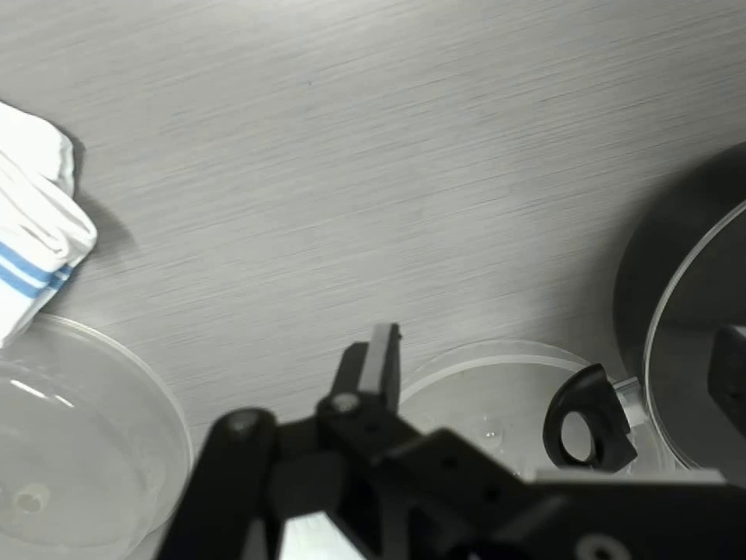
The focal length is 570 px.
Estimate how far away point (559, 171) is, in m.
0.41
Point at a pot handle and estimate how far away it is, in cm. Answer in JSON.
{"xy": [585, 397], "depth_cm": 36.5}
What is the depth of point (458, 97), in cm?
39.1
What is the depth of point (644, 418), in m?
0.38
